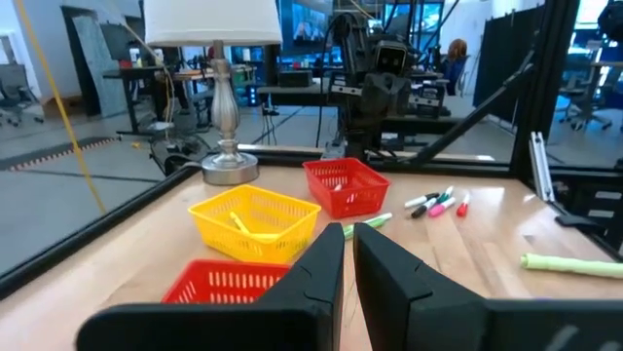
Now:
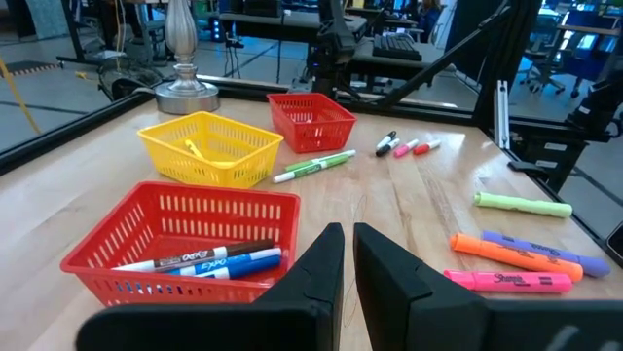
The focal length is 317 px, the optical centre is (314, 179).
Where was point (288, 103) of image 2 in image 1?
[323, 170]
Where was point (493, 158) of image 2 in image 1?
[537, 213]
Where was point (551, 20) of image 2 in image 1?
[583, 58]
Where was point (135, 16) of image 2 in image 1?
[182, 90]
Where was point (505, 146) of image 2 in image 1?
[550, 199]
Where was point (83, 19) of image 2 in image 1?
[139, 98]
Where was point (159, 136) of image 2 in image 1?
[206, 211]
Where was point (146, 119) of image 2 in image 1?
[194, 191]
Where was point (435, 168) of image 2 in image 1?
[476, 227]
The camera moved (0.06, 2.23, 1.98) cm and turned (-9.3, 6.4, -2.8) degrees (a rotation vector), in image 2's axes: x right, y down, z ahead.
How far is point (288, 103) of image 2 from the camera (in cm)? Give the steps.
In image 1: (323, 170)
Lens distortion: small
Without the rotation = (323, 170) rotated by (9.3, -6.4, 2.8) degrees = (289, 117)
Parallax in y = 117 - 103 = 14 px
Pixels from centre = 117 - 179 = -62 px
Depth = (focal length × move down - pixels from centre × move ahead) / parallax = (317 × 2.23 - (-62) × 1.98) / 14 = (706.91 - (-122.76)) / 14 = 829.67 / 14 = 59.3 cm
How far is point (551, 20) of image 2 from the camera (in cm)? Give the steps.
In image 1: (583, 58)
Lens distortion: small
Without the rotation = (583, 58) rotated by (9.3, -6.4, 2.8) degrees = (550, 21)
Parallax in x = 550 - 551 = -1 px, too small to triangulate
Depth ≈ 407.1 cm
